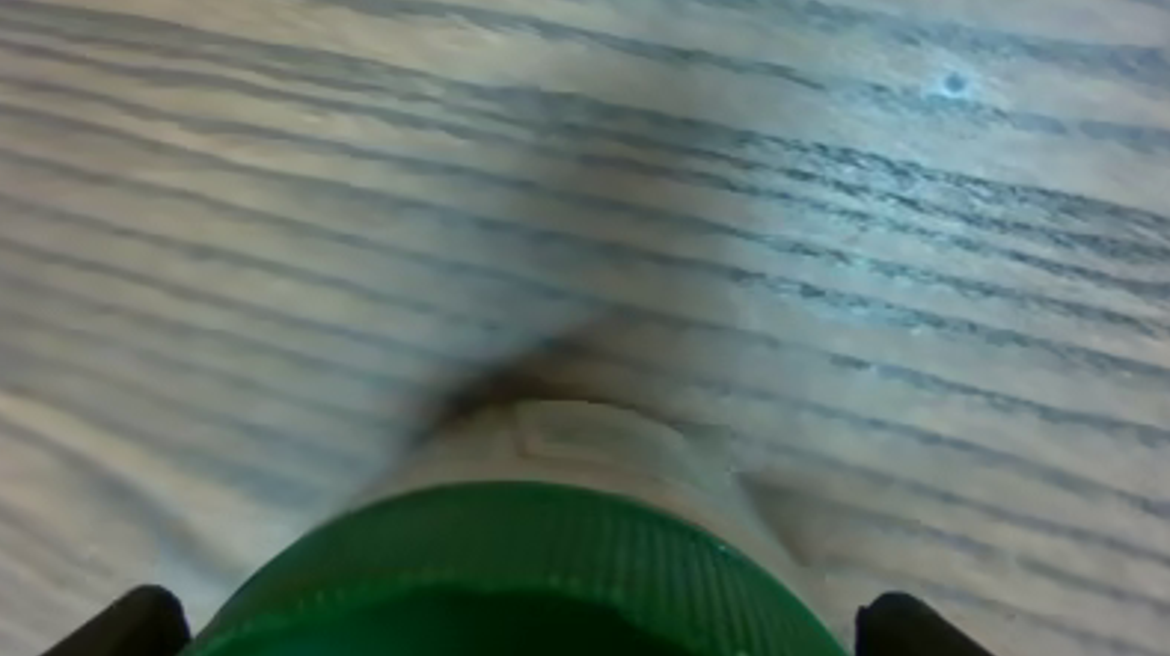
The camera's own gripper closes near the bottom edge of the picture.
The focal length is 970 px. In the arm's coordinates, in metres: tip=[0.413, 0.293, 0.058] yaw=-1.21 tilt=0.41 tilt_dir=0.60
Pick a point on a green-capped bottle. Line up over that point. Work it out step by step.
Green-capped bottle: pixel (515, 633)
Spot straight below the gripper: (530, 643)
Gap right in the image ≈ 0.003 m
Gap up in the image ≈ 0.013 m
Image right, in the arm's axes = (cos(yaw), sin(yaw)) = (cos(-1.21), sin(-1.21)) = (0.353, -0.936)
Image up, in the arm's axes = (-sin(yaw), cos(yaw)) = (0.936, 0.353)
Move = gap right · image right + gap up · image up = 0.003 · (0.353, -0.936) + 0.013 · (0.936, 0.353) = (0.013, 0.002) m
Target = tip + move = (0.413, 0.293) + (0.013, 0.002) = (0.426, 0.295) m
Distance to move = √(0.013² + 0.002²) = 0.013 m
Already lined up (within 0.02 m)? 0.013 < 0.02, so yes
